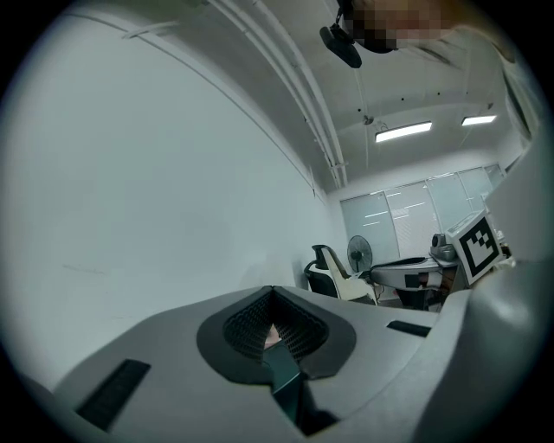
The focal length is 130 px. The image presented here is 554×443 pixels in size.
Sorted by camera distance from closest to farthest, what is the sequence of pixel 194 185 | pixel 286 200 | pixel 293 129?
pixel 194 185
pixel 286 200
pixel 293 129

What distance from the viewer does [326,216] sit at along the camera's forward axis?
8.625ft

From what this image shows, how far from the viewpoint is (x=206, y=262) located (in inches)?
17.18

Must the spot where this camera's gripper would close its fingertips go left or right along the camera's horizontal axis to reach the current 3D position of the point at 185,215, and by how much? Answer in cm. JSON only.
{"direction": "left", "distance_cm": 32.8}

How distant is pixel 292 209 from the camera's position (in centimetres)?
118.4

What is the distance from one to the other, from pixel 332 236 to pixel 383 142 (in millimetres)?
2930

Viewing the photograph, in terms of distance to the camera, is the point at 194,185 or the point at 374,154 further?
the point at 374,154

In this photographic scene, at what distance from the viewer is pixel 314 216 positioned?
1.794 m

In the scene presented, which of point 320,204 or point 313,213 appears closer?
point 313,213

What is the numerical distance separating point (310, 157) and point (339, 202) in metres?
1.325

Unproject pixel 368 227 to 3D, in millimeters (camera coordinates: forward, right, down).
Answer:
(2678, 2138, 123)

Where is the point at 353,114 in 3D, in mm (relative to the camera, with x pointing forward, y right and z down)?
(2145, 1698, -2364)

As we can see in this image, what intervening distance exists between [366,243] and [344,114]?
2.873 m

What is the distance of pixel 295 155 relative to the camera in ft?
5.799

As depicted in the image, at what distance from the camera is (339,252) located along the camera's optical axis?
2.826 m

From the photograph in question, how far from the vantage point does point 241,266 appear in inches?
22.50

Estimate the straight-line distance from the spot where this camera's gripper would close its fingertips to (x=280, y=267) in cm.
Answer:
51.5

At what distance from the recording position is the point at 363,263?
94.70 inches

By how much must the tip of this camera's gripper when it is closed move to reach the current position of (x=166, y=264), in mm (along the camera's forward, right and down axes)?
(211, -343, 77)

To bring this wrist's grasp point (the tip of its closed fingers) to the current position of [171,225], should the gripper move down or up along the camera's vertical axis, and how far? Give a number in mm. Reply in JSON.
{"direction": "up", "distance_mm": 42}

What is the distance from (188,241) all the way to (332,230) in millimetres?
3026

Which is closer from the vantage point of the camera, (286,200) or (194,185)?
(194,185)

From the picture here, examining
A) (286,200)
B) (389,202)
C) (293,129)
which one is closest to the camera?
(286,200)

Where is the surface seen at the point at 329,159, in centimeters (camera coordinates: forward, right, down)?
(222.3, 99.5, -117.1)

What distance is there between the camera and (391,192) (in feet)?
8.155

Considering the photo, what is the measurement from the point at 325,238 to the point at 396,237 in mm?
1887

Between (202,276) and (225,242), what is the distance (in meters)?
0.166
